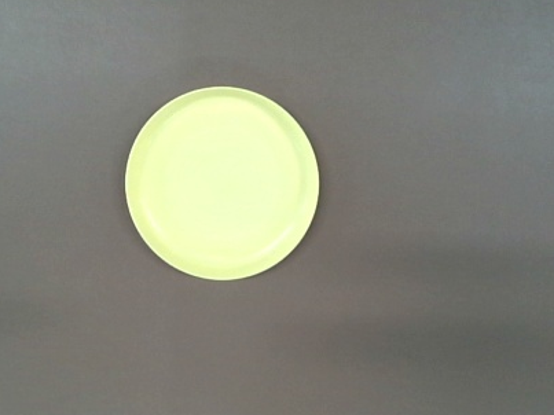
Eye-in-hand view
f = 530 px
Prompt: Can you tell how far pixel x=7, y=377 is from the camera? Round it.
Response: Approximately 54 cm.

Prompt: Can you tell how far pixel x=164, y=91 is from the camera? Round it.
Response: Approximately 51 cm.

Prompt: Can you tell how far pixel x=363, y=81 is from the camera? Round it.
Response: Approximately 52 cm.

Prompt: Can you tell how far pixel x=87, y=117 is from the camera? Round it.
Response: Approximately 51 cm.

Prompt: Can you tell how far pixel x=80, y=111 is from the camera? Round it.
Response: Approximately 51 cm.

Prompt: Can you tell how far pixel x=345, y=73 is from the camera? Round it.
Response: Approximately 52 cm.

